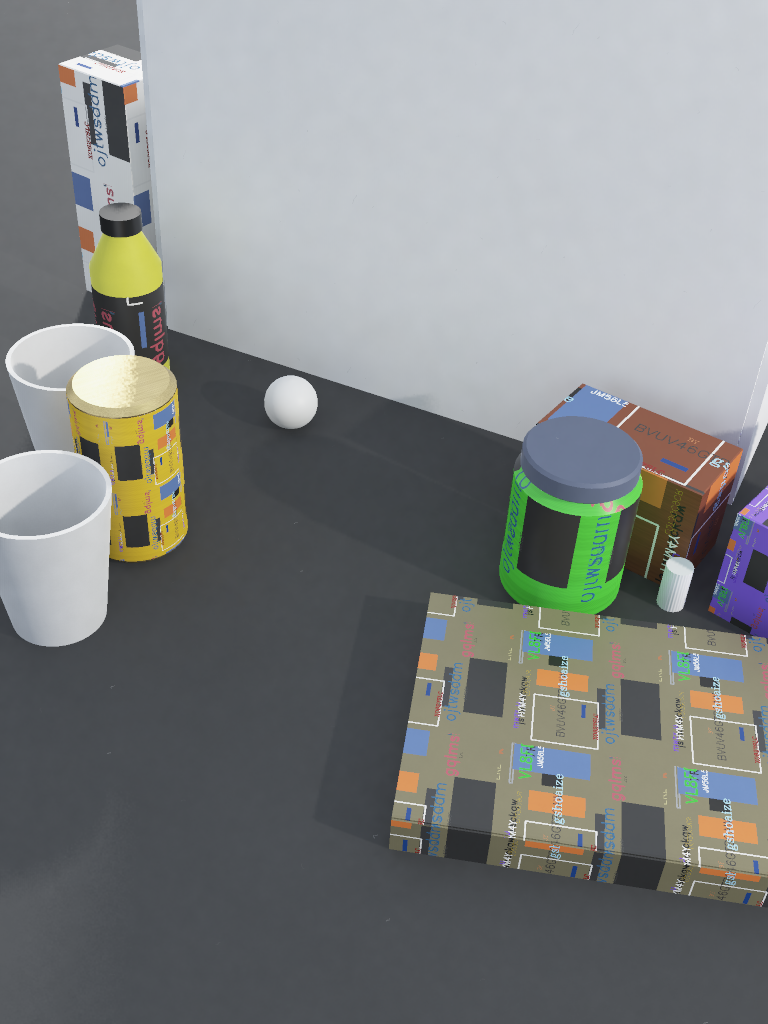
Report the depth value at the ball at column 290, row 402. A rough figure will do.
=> approximately 871 millimeters
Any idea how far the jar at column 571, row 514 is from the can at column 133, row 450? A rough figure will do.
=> approximately 263 millimeters
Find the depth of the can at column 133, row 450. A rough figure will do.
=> approximately 715 millimeters
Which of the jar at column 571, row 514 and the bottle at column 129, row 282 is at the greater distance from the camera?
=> the bottle
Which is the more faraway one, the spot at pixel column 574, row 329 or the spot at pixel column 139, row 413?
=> the spot at pixel column 574, row 329
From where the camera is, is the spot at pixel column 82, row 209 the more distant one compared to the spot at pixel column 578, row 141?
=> yep
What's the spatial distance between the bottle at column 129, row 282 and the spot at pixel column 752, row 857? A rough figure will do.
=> approximately 572 millimeters
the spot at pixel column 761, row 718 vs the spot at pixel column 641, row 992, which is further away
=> the spot at pixel column 761, row 718
